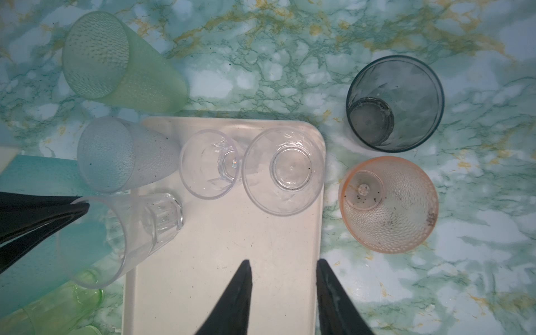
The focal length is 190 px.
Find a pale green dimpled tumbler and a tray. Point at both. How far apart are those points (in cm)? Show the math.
Pale green dimpled tumbler: pixel (99, 79), depth ≈ 17.9 cm
Tray: pixel (176, 286), depth ≈ 26.6 cm
Gap in the image plane ≈ 24.1 cm
Depth gap = 26.6 − 17.9 = 8.7 cm
Distance = √(gap in the image plane² + depth gap²) = √(24.1² + 8.7²) = 25.6 cm
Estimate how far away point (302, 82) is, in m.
0.241
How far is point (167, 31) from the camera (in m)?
0.273
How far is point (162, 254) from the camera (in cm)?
27.0
